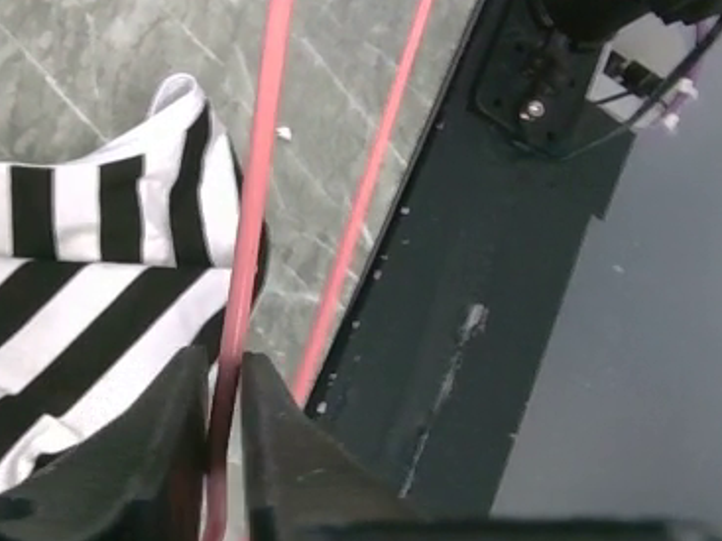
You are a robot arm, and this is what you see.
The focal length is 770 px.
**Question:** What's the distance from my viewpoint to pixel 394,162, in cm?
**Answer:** approx. 44.9 cm

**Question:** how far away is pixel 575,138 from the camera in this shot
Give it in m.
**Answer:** approx. 0.493 m

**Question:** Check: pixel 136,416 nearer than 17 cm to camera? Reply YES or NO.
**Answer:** YES

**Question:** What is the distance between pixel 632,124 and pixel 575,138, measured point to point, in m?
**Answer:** approx. 0.051 m

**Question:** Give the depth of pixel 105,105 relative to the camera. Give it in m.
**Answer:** approx. 0.383 m

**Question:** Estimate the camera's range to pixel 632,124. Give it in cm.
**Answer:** approx. 51.9 cm

